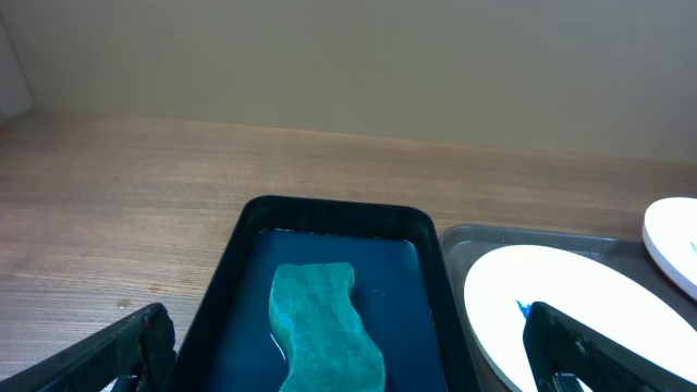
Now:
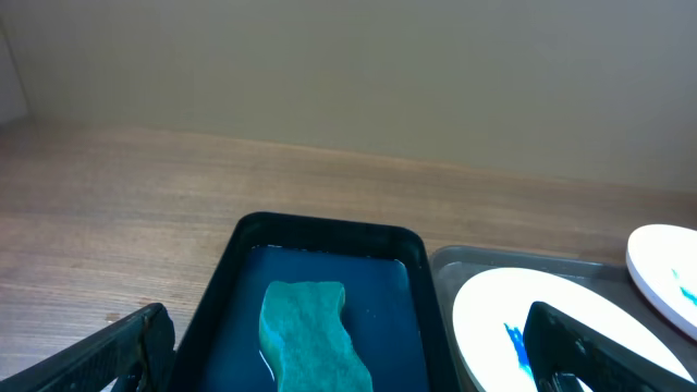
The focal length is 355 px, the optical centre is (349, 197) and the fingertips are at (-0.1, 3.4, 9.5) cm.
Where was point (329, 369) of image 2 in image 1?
[339, 349]
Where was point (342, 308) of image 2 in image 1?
[352, 289]
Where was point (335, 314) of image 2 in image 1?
[345, 294]
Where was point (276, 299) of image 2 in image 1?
[284, 282]
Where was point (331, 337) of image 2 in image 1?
[341, 317]
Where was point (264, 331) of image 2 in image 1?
[273, 313]
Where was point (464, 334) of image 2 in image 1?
[476, 312]
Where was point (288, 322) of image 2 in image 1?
[297, 304]
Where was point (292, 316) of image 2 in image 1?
[301, 297]
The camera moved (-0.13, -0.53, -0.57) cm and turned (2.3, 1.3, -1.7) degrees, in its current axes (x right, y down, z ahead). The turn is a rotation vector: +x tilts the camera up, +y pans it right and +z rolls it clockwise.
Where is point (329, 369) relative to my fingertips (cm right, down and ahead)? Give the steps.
Same point in image 1: (339, 349)
Lens distortion: small
Corrected for the turn = (339, 349) rotated by (-2.3, -1.3, 1.7) degrees = (326, 366)
Shift in x = 326 - 329 = -3 px, too small to triangulate
Depth by eye ≈ 23.5 cm
Right of the camera = (x - centre x) * depth / focal length = (329 - 349) * 23.5 / 355 = -1.3 cm
Down from the camera = (y - centre y) * depth / focal length = (369 - 197) * 23.5 / 355 = 11.4 cm
From the fingertips = (right, down, depth) - fingertips = (-1.3, 11.4, 23.5) - (-0.1, 3.4, 9.5) = (-1.2, 8.0, 14.0) cm
Is that point where the fingertips would close? no
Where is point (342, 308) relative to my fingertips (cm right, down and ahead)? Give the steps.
Same point in image 1: (352, 289)
Lens distortion: small
Corrected for the turn = (352, 289) rotated by (-2.3, -1.3, 1.7) degrees = (341, 304)
Shift in y = 304 - 308 = -4 px, too small to triangulate
Depth by eye ≈ 29.0 cm
Right of the camera = (x - centre x) * depth / focal length = (342 - 349) * 29.0 / 355 = -0.6 cm
Down from the camera = (y - centre y) * depth / focal length = (308 - 197) * 29.0 / 355 = 9.1 cm
From the fingertips = (right, down, depth) - fingertips = (-0.6, 9.1, 29.0) - (-0.1, 3.4, 9.5) = (-0.5, 5.7, 19.5) cm
Is that point where the fingertips would close? no
